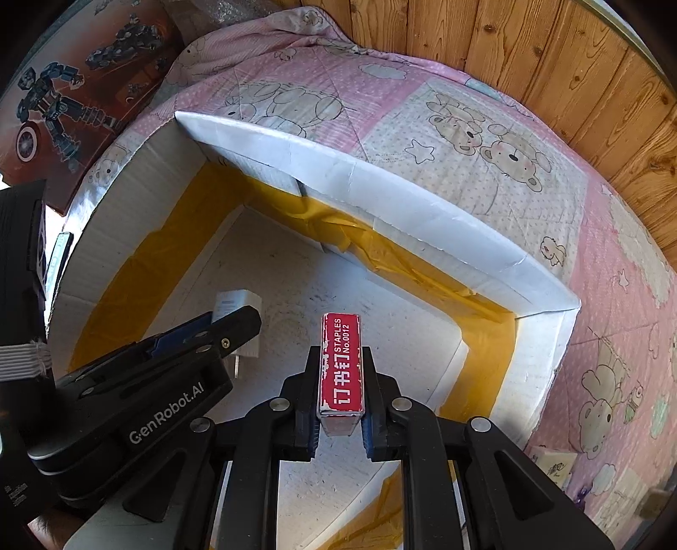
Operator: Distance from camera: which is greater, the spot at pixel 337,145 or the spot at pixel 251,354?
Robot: the spot at pixel 337,145
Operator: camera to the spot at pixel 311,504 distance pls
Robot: around 6.2 inches
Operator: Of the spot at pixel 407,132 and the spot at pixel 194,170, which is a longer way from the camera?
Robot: the spot at pixel 407,132
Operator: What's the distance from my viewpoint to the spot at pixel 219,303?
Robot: around 6.6 inches
